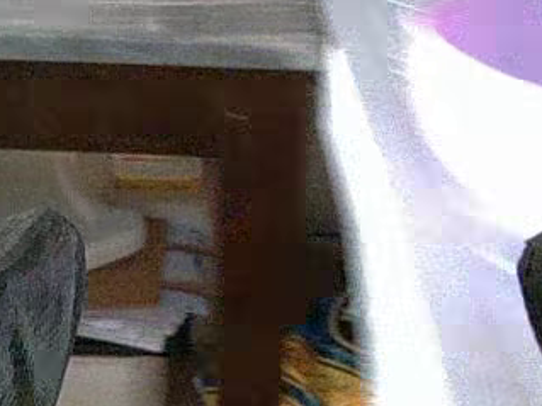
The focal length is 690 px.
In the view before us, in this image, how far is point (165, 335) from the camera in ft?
2.782

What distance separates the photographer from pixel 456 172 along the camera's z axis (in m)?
0.255

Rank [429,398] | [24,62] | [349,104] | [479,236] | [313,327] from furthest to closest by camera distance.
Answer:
1. [313,327]
2. [24,62]
3. [349,104]
4. [479,236]
5. [429,398]

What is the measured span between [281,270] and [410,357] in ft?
1.069

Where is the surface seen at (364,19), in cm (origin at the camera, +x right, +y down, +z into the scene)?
(5.9, -11.6, 44.0)

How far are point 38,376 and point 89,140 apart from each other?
1.277 feet

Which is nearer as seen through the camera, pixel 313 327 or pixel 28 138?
pixel 28 138

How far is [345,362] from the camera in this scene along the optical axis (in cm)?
84.7

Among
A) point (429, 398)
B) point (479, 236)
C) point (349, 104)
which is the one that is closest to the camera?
point (429, 398)

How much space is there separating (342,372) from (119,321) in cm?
27.9

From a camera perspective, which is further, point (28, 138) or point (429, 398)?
point (28, 138)

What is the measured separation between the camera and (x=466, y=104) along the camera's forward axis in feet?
0.688

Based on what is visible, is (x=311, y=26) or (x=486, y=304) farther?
(x=311, y=26)

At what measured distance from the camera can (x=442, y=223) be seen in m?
0.237

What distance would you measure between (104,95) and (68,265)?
0.352 meters

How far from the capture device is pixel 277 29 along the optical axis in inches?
16.27

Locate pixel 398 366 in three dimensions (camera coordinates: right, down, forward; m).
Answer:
(0.037, 0.048, 0.202)

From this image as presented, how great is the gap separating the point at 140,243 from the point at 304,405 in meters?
0.304

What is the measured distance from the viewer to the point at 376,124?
12.06 inches

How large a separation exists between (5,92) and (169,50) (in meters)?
0.115

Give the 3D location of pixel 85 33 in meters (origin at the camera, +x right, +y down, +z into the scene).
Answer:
(-0.106, -0.098, 0.394)

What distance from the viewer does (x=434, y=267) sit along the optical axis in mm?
216

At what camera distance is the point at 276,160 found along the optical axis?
0.461m
